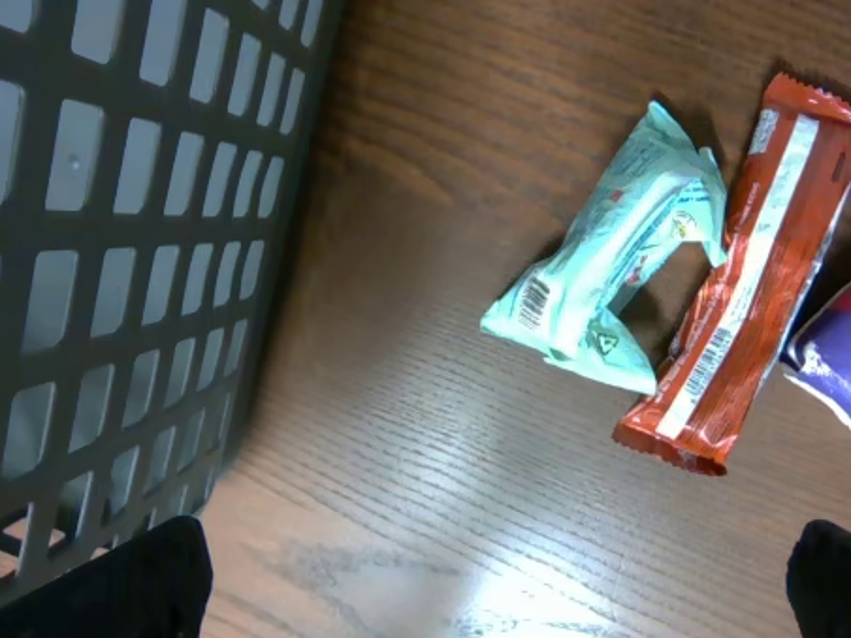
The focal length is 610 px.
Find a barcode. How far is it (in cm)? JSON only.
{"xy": [537, 290], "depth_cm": 25.9}
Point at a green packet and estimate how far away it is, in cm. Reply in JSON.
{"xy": [654, 207], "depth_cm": 23.9}
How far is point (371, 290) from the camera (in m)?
0.31
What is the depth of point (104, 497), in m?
0.20
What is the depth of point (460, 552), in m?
0.32
